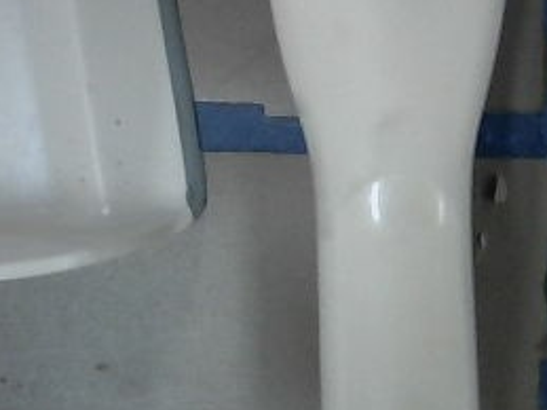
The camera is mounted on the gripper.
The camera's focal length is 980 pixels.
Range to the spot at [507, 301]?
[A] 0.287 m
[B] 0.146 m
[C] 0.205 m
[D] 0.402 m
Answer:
[C] 0.205 m
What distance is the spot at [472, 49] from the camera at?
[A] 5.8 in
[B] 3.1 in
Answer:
[A] 5.8 in
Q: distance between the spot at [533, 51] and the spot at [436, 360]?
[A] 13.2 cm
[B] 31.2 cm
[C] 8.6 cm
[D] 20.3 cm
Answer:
[C] 8.6 cm
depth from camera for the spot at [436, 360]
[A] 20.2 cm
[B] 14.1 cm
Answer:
[B] 14.1 cm
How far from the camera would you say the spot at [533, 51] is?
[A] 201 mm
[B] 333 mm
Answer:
[A] 201 mm
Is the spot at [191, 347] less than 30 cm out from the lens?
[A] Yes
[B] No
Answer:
[A] Yes
